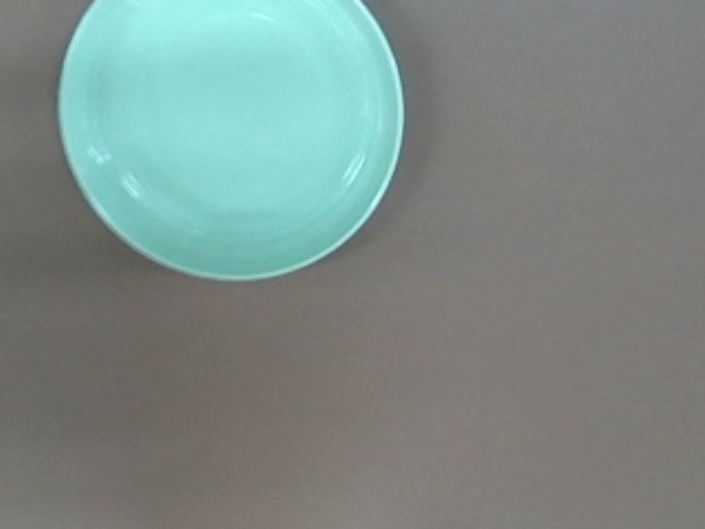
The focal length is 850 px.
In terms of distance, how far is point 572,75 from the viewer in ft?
1.67

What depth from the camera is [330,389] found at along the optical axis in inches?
22.65

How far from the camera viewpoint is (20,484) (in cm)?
59.6

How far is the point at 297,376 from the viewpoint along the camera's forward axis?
0.57m

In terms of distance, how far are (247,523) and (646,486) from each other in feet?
0.93

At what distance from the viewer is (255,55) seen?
1.631ft

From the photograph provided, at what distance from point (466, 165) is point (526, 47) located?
0.08 meters

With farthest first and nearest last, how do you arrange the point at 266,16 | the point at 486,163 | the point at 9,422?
1. the point at 9,422
2. the point at 486,163
3. the point at 266,16

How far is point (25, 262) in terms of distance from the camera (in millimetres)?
540

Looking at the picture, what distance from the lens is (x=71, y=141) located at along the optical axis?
0.49 meters

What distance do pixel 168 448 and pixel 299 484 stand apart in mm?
95

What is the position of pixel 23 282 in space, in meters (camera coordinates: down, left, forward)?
(0.011, 0.214, 0.545)

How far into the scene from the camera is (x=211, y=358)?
1.857 ft

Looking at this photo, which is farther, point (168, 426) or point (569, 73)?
point (168, 426)

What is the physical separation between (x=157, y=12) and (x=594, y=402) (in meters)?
0.38

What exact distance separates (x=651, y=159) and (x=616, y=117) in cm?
3.6

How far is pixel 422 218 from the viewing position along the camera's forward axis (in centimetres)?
53.6

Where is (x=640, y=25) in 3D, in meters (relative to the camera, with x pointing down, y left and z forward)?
(-0.141, -0.168, 0.500)

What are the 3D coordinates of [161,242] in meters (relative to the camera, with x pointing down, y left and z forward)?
(-0.014, 0.118, 0.518)

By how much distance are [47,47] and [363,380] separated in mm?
291

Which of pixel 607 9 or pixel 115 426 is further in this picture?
pixel 115 426

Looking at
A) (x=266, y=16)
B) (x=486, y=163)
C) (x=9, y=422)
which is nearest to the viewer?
(x=266, y=16)

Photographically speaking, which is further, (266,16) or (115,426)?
(115,426)
